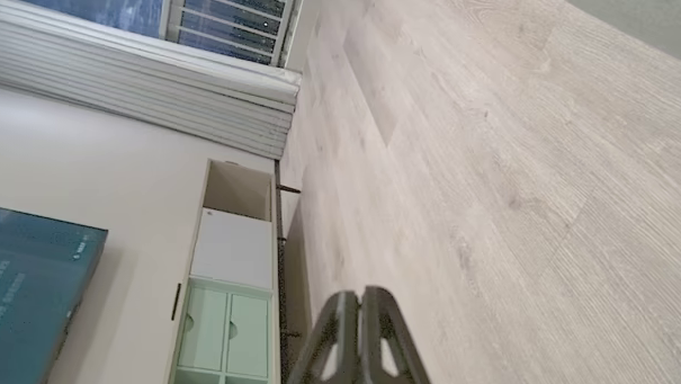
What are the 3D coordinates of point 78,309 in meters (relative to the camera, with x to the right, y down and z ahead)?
(-0.990, 0.446, 2.121)

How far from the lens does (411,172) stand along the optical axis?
1442 mm

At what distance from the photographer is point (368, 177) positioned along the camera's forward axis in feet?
5.932

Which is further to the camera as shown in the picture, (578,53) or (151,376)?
(151,376)

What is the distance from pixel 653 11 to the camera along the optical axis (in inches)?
13.05

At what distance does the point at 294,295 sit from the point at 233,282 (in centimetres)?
53.9

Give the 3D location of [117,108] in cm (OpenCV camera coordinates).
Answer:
(-143.5, -53.3, 367.0)

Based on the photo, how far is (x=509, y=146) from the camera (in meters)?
0.998

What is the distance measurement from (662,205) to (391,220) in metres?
0.907

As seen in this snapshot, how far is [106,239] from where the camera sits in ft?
8.357

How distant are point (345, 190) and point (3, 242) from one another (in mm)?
1354

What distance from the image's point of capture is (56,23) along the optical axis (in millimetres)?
3424

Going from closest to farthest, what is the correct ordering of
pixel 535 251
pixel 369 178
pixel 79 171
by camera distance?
pixel 535 251
pixel 369 178
pixel 79 171

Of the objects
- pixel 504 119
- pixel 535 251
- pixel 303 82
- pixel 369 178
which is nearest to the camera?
pixel 535 251

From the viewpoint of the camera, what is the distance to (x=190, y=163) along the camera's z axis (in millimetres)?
3453

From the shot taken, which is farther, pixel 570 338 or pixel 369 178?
pixel 369 178

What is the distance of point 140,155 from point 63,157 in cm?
41.4

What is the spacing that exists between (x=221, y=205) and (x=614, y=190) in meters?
2.140

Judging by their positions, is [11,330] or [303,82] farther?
[303,82]

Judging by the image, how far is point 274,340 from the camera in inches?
72.25

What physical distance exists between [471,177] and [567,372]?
0.478 meters

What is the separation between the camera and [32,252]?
2.218m

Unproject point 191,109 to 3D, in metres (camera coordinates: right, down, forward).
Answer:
(-0.966, -0.531, 3.704)
